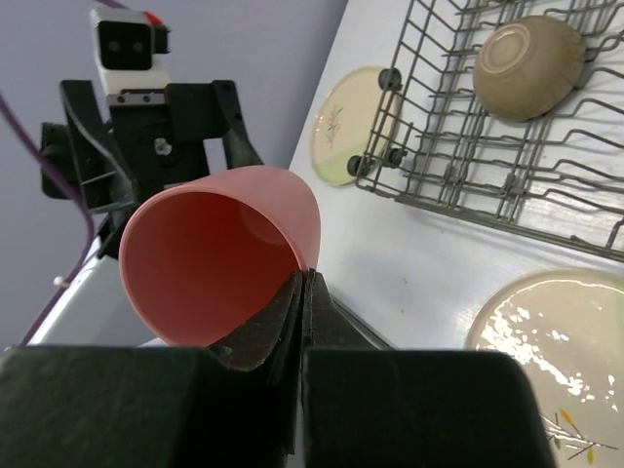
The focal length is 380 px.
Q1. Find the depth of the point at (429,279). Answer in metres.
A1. 0.491 m

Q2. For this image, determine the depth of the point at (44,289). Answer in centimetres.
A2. 67.8 cm

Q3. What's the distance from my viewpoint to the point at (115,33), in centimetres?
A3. 29.9 cm

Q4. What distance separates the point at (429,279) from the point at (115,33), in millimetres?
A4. 419 mm

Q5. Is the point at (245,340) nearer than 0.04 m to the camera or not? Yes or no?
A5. no

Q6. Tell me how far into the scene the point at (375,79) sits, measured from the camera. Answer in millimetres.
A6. 635 mm

